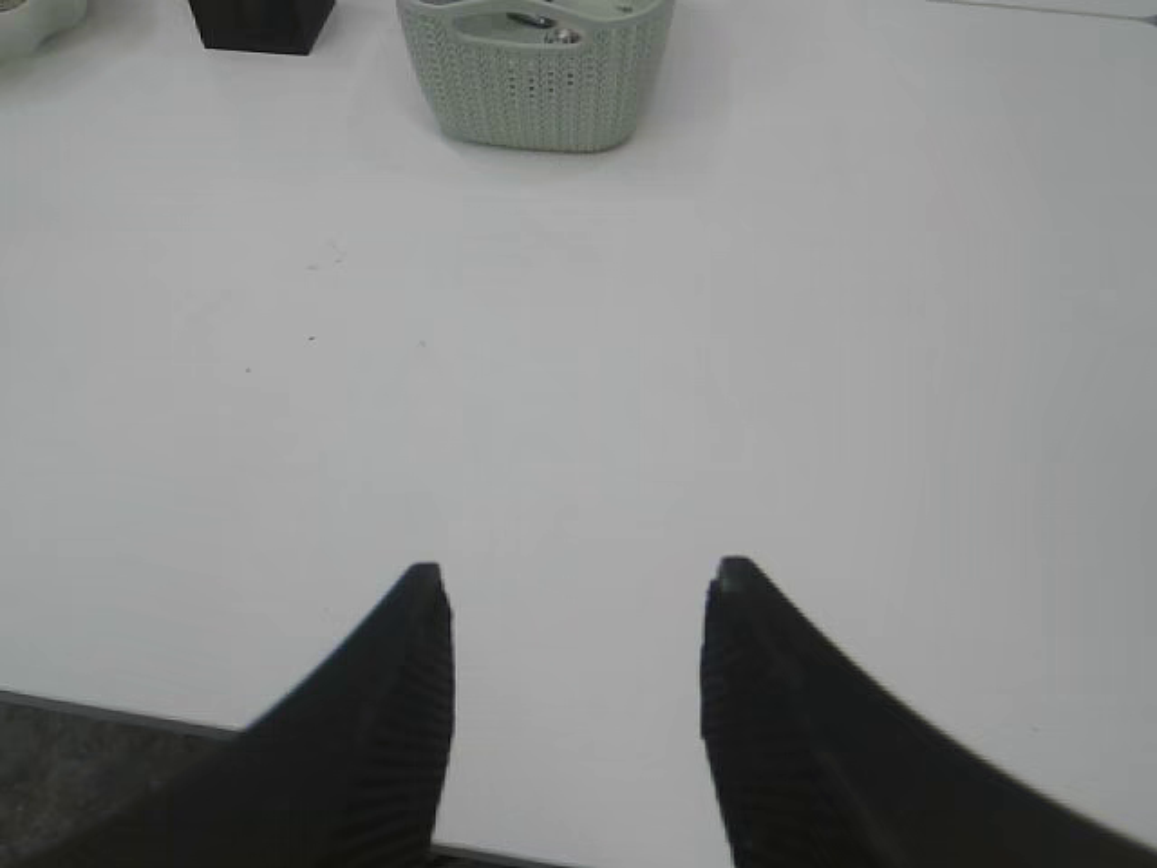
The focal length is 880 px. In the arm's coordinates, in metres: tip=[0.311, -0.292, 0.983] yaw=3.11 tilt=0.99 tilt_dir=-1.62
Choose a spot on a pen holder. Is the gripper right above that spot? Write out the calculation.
Pen holder: pixel (516, 73)
Going straight down, the gripper lands at: (550, 813)
Gap right in the image ≈ -0.017 m
Gap up in the image ≈ 0.360 m
Image right, in the arm's axes = (cos(yaw), sin(yaw)) = (cos(3.11), sin(3.11)) = (-1.000, 0.032)
Image up, in the arm's axes = (-sin(yaw), cos(yaw)) = (-0.032, -1.000)
Move = gap right × image right + gap up × image up = -0.017 × (-1.000, 0.032) + 0.360 × (-0.032, -1.000) = (0.005, -0.361) m
Goal = tip + move = (0.311, -0.292) + (0.005, -0.361) = (0.316, -0.653) m
Distance to move = √(0.005² + (-0.361)²) = 0.361 m
Lined up (within 0.02 m)? 0.361 ≥ 0.02, so no
